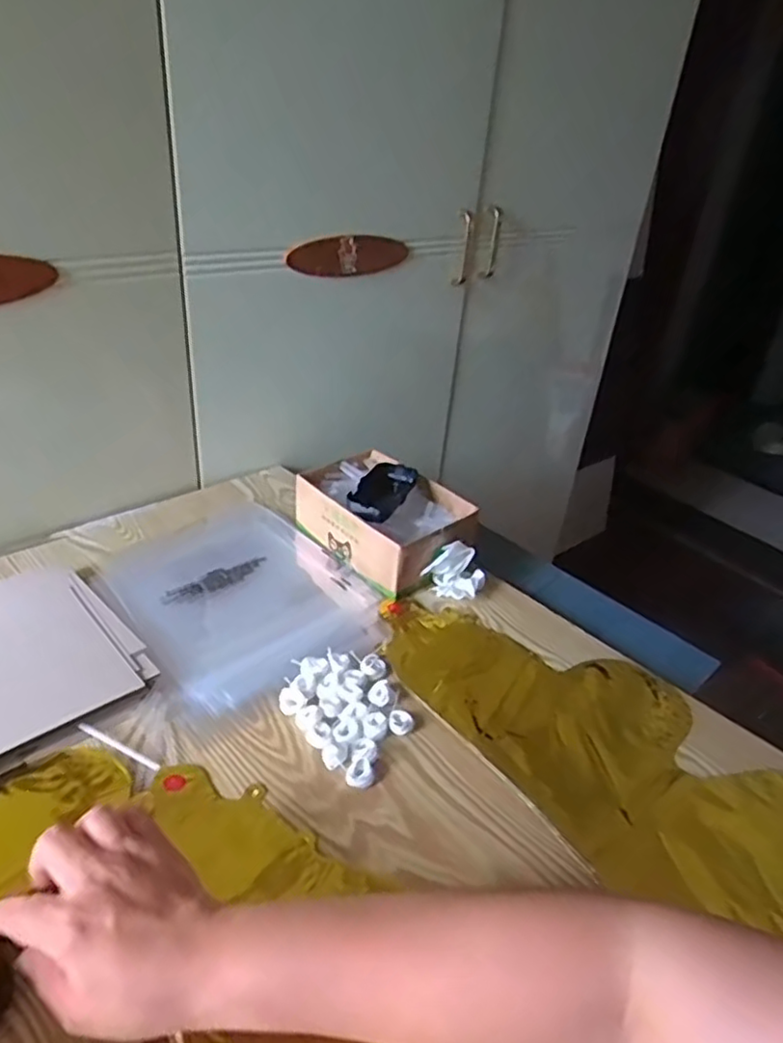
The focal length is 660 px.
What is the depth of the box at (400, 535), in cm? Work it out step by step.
Endpoints: (297, 474), (422, 571)
Physical span ≈ 18.1 cm
Span in pixels = √((422 − 297)² + (571 − 474)²) = 158 px
Distance from the camera = focal length × physical span ÷ span in pixels = 660 × 18.1 ÷ 158 = 75.6 cm
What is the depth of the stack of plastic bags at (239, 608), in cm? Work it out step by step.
Endpoints: (151, 657), (353, 571)
Physical span ≈ 22.7 cm
Span in pixels = √((353 − 151)² + (657 − 571)²) = 220 px
Distance from the camera = focal length × physical span ÷ span in pixels = 660 × 22.7 ÷ 220 = 68.1 cm
